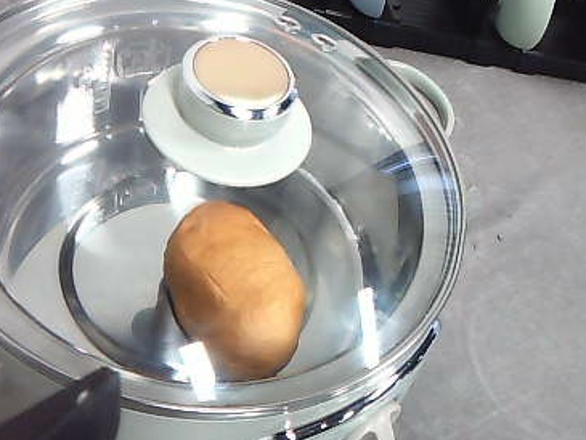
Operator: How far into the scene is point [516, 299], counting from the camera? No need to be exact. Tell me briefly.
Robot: Along the camera's viewing axis, point [516, 299] is 20 in out.
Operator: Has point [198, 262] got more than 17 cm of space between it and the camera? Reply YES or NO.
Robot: YES
